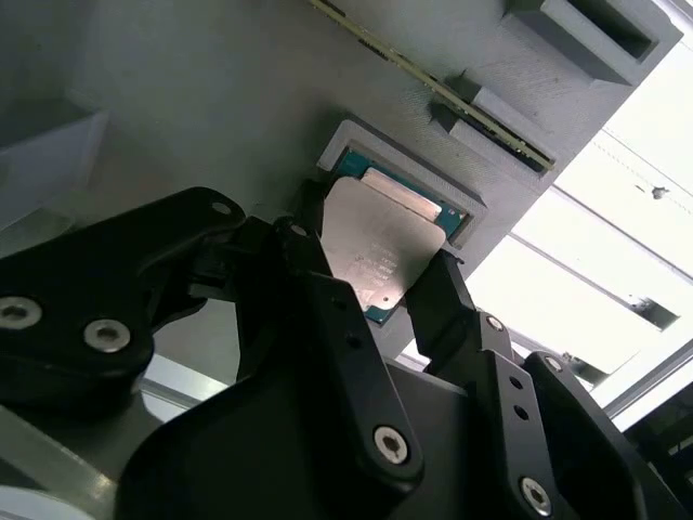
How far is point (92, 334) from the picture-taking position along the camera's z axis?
0.200 ft

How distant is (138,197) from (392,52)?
0.102m

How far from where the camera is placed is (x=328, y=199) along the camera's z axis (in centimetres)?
13.6

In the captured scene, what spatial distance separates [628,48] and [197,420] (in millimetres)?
133

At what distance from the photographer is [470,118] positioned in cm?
12.2

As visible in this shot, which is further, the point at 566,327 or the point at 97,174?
the point at 566,327

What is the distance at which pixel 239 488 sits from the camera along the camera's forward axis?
0.056 m

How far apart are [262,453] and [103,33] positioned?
0.134 m

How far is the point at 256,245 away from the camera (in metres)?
0.110

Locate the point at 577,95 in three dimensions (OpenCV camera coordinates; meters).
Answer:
(0.075, -0.052, 0.136)

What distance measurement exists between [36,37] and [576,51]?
6.31 inches

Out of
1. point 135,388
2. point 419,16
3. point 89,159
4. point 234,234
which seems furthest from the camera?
point 89,159

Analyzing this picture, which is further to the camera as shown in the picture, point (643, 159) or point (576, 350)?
point (576, 350)

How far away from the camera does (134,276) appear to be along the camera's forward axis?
0.075 meters

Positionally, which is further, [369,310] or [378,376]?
[369,310]

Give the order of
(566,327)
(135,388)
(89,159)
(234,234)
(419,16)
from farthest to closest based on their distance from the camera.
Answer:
(566,327) → (89,159) → (419,16) → (234,234) → (135,388)

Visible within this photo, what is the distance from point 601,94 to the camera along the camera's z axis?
13.6 cm

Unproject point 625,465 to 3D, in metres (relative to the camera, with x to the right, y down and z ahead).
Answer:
(0.056, 0.041, 0.084)

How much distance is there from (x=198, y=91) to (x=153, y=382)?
0.144 meters

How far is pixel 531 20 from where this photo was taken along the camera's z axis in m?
0.119

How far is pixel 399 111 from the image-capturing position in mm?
139

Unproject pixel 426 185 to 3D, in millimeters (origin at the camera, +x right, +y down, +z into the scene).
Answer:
(27, -24, 141)

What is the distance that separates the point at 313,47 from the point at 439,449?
0.381 ft
